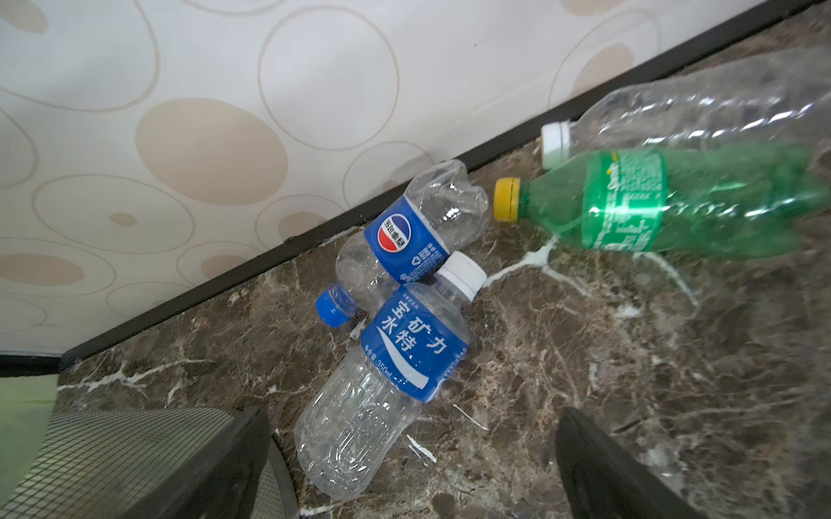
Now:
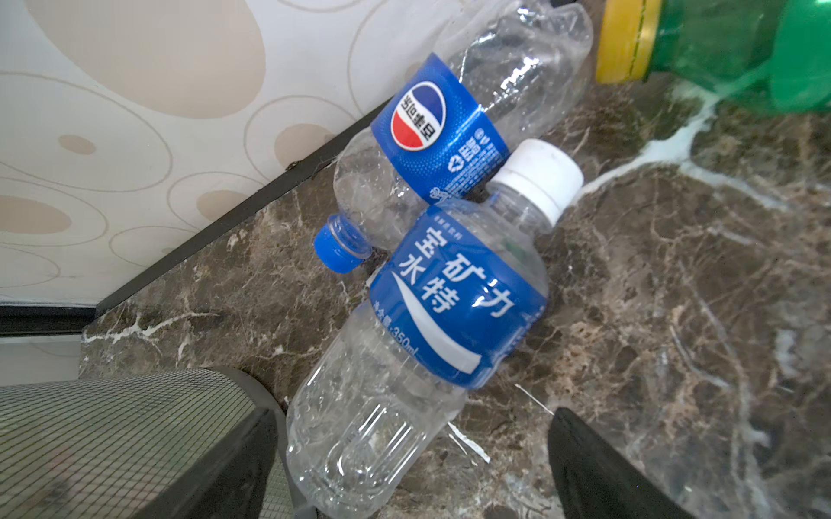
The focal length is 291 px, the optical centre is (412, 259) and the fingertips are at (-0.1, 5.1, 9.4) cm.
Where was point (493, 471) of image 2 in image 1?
[438, 468]
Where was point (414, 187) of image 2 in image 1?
[391, 273]
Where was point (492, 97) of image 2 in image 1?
[438, 225]
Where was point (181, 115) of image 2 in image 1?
[213, 203]
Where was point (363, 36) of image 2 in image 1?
[356, 165]
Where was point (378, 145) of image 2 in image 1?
[368, 246]
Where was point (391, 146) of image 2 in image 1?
[378, 248]
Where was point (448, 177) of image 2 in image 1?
[412, 267]
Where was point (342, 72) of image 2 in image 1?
[339, 183]
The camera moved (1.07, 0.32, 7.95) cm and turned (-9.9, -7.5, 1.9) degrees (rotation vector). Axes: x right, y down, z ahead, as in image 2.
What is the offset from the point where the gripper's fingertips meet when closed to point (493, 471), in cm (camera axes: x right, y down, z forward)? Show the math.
Match in image 1: (438, 468)
Lens distortion: small
Corrected for the turn = (438, 468) rotated by (9.9, 7.5, -1.9) degrees = (478, 401)
Parallax in y = 401 − 471 = -70 px
Pixels from centre = 401 − 259 = 142 px
Depth = (focal length × move down − pixels from centre × move ahead) / parallax = (291 × 0.32 − 142 × 7.95) / (-70) = (93.12 − 1128.9) / (-70) = -1035.78 / (-70) = 14.8 cm
Right of the camera ≈ 4.2 cm
Down from the camera ≈ 10.1 cm
Offset = (right, down, depth) − fingertips = (4.2, 10.1, 14.8) − (-0.1, 5.1, 9.4) = (4.3, 5.0, 5.4) cm
Is that point where the fingertips would close? no
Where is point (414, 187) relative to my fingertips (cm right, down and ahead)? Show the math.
Match in image 1: (391, 273)
Lens distortion: small, but non-square pixels can throw off triangulation
Depth ≈ 13.2 cm
Right of the camera ≈ 0.1 cm
Down from the camera ≈ -3.0 cm
Offset = (right, down, depth) − fingertips = (0.1, -3.0, 13.2) − (-0.1, 5.1, 9.4) = (0.2, -8.1, 3.8) cm
Is that point where the fingertips would close? no
